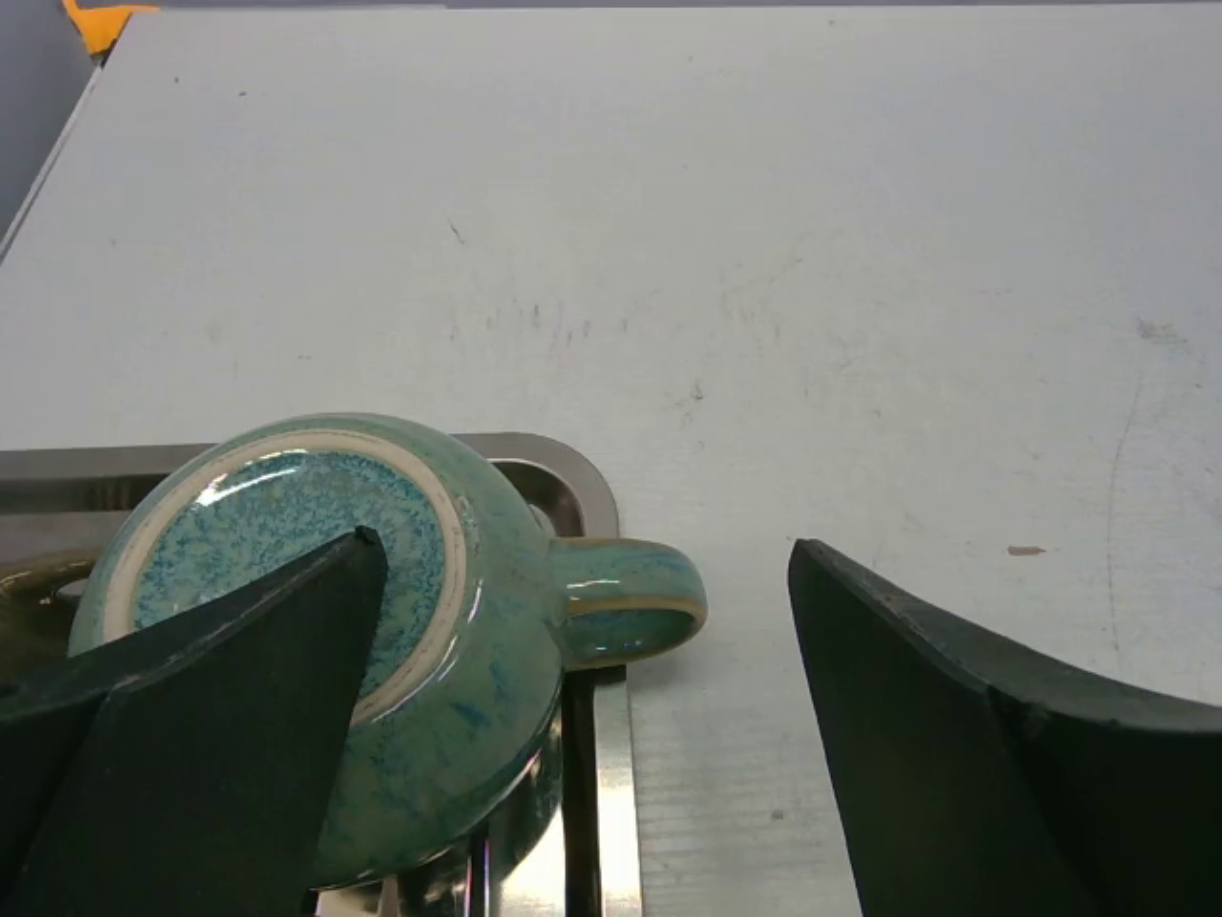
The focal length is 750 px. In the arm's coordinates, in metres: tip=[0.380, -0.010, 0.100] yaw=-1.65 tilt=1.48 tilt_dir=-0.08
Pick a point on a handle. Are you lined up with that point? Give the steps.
Handle: at (634, 593)
Spot straight below the gripper: (582, 609)
Gap right in the picture ≈ 0.013 m
Gap up in the picture ≈ 0.005 m
Picture right, in the arm's axes = (cos(yaw), sin(yaw)) = (cos(-1.65), sin(-1.65)) = (-0.079, -0.997)
Picture up, in the arm's axes = (-sin(yaw), cos(yaw)) = (0.997, -0.079)
Move = gap right × picture right + gap up × picture up = 0.013 × (-0.079, -0.997) + 0.005 × (0.997, -0.079) = (0.004, -0.013) m
Goal = tip + move = (0.380, -0.010) + (0.004, -0.013) = (0.384, -0.023) m
Length of the move = √(0.004² + (-0.013)²) = 0.014 m
Lined up (within 0.02 m)? 0.014 < 0.02, so yes
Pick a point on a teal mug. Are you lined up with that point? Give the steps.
Teal mug: at (499, 606)
Spot straight below the gripper: (582, 609)
Gap right in the picture ≈ -0.016 m
Gap up in the picture ≈ -0.008 m
Picture right, in the arm's axes = (cos(yaw), sin(yaw)) = (cos(-1.65), sin(-1.65)) = (-0.079, -0.997)
Picture up, in the arm's axes = (-sin(yaw), cos(yaw)) = (0.997, -0.079)
Move = gap right × picture right + gap up × picture up = -0.016 × (-0.079, -0.997) + (-0.008) × (0.997, -0.079) = (-0.007, 0.017) m
Goal = tip + move = (0.380, -0.010) + (-0.007, 0.017) = (0.373, 0.007) m
Length of the move = √((-0.007)² + 0.017²) = 0.018 m
Lined up (within 0.02 m)? 0.018 < 0.02, so yes
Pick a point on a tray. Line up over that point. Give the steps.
Tray: at (558, 851)
Spot straight below the gripper: (582, 609)
Gap right in the picture ≈ -0.005 m
Gap up in the picture ≈ -0.043 m
Picture right, in the arm's axes = (cos(yaw), sin(yaw)) = (cos(-1.65), sin(-1.65)) = (-0.079, -0.997)
Picture up, in the arm's axes = (-sin(yaw), cos(yaw)) = (0.997, -0.079)
Move = gap right × picture right + gap up × picture up = -0.005 × (-0.079, -0.997) + (-0.043) × (0.997, -0.079) = (-0.042, 0.008) m
Goal = tip + move = (0.380, -0.010) + (-0.042, 0.008) = (0.338, -0.002) m
Length of the move = √((-0.042)² + 0.008²) = 0.043 m
Lined up to begin with (within 0.02 m)? 0.043 ≥ 0.02, so no
